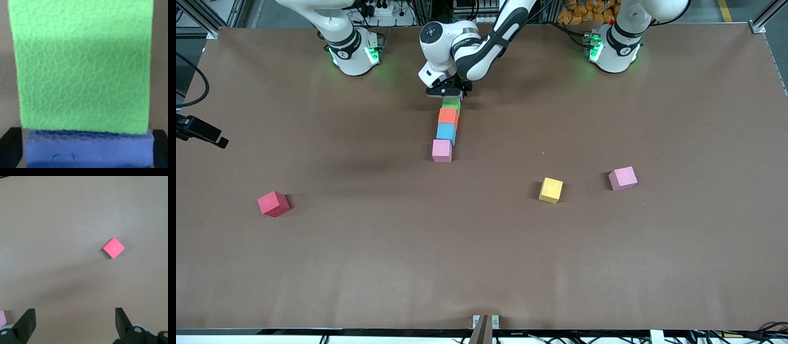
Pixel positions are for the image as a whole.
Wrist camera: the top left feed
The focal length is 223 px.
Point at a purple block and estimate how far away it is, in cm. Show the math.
Pixel: (87, 160)
Endpoints: (26, 160), (152, 160)
Span in the image = 152 - 26 = 126 px
True span: about 6.2 cm
Depth = focal length * true span / span in the image = 223 * 6.2 / 126 = 11.0 cm
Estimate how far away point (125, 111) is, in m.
0.099
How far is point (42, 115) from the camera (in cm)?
10.1
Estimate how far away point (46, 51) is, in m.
0.094
